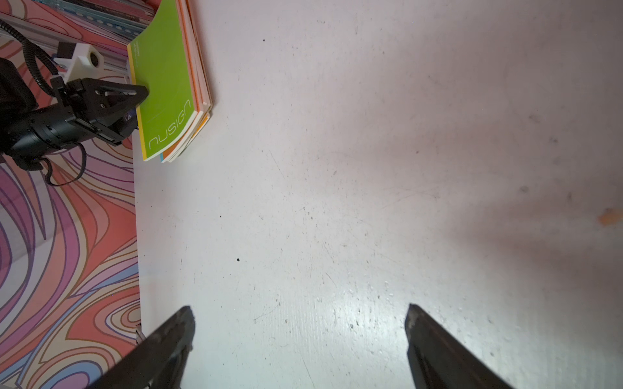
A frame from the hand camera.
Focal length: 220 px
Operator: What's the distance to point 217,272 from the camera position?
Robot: Looks like 31.1 cm.
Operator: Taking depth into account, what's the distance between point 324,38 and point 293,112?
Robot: Around 6.0 cm, point to point.
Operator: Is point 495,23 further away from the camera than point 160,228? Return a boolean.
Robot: False
